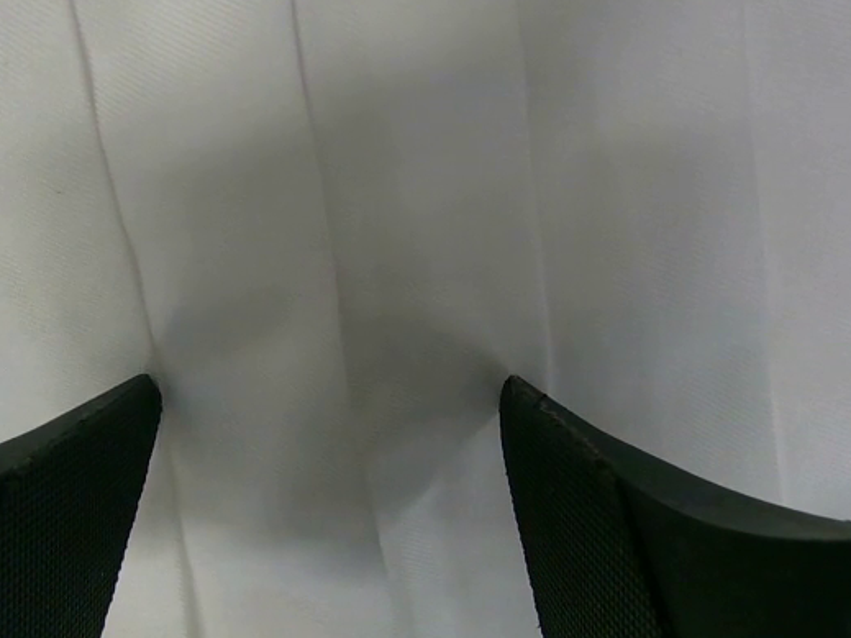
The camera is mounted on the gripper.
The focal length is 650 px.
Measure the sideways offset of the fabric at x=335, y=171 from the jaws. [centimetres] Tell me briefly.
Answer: The off-center distance of the fabric at x=335, y=171 from the gripper centerline is 0.3cm right.
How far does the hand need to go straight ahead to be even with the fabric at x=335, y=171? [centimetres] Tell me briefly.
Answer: Measured along the approach axis, the fingertips are short of the fabric at x=335, y=171 by 2.4cm.
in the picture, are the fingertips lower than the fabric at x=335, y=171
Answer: Yes.
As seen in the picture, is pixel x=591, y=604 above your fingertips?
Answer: No.
